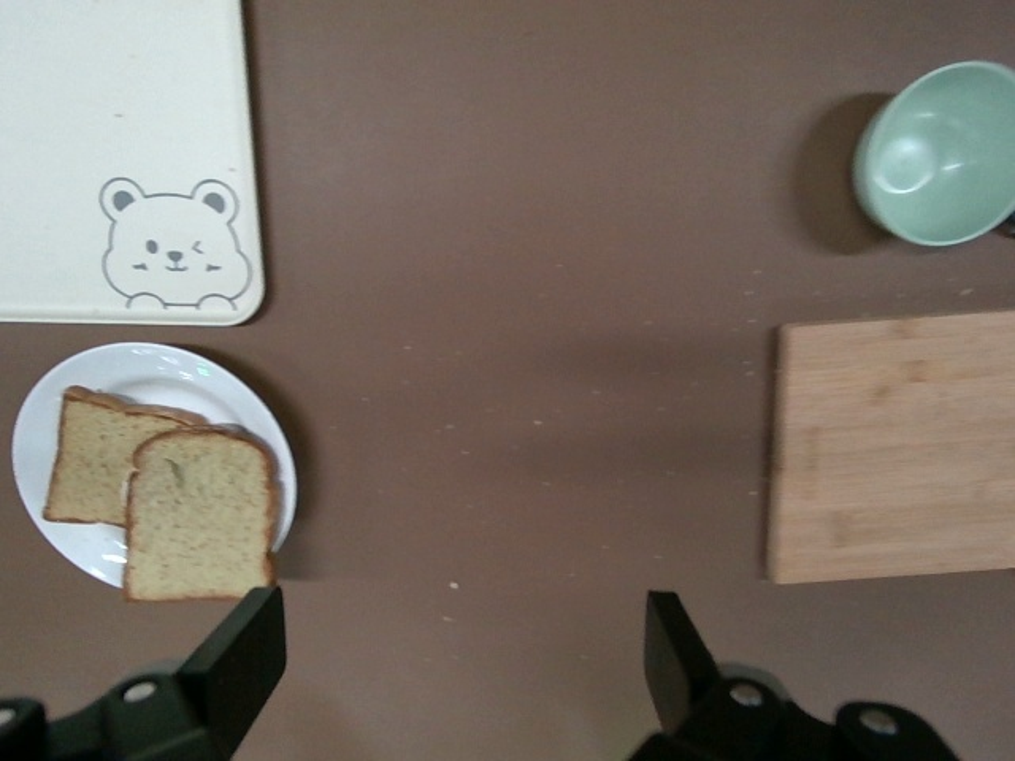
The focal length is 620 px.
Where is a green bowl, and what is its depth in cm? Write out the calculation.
Position in the image: (939, 149)
Opposite edges: (933, 70), (933, 246)
Apparent size = 246 - 70 = 176 px
Physical size ~ 11.8 cm
Depth = focal length * physical size / apparent size = 620 * 11.8 / 176 = 41.6 cm
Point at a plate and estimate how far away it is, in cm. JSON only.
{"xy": [88, 544], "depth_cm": 51.8}
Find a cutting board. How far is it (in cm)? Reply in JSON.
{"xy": [893, 447], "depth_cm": 51.8}
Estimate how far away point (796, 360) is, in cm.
49.9
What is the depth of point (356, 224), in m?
0.48
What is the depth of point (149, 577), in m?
0.49
